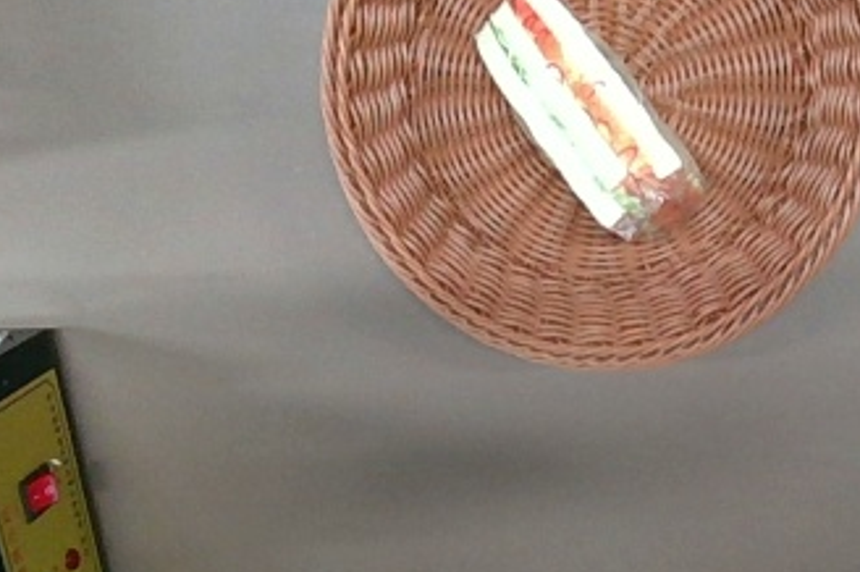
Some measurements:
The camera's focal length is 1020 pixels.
Operator: If the sandwich gets towed away from the middle of the image, which side goes last, left or right?
(A) left
(B) right
Robot: A
Operator: If an object sitting exactly at the photo's centre swapped places with the sandwich, which way would the sandwich move, right or left?
(A) left
(B) right
Robot: A
